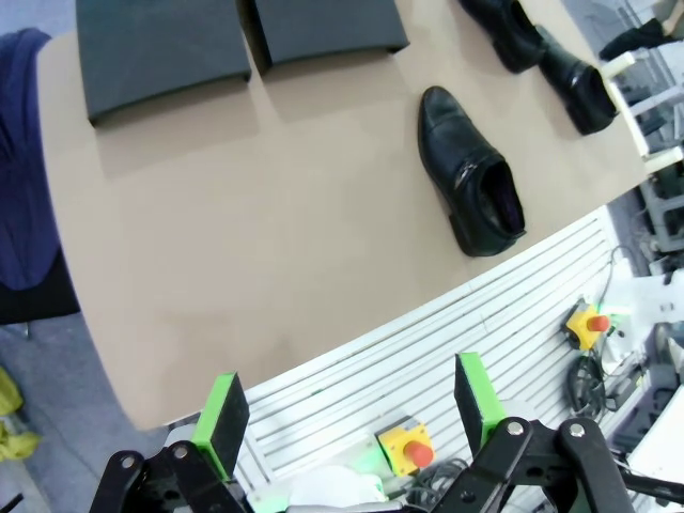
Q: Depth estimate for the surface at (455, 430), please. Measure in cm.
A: 67.4
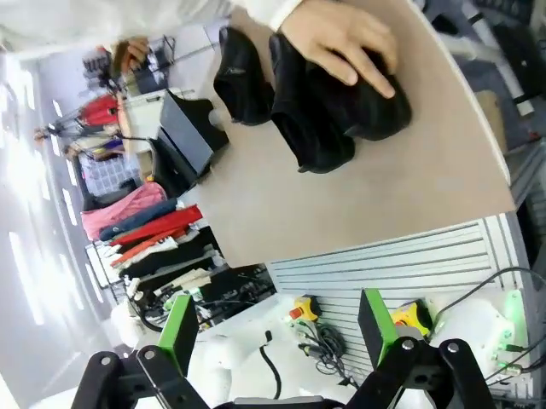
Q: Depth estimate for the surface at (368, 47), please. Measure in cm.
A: 34.4
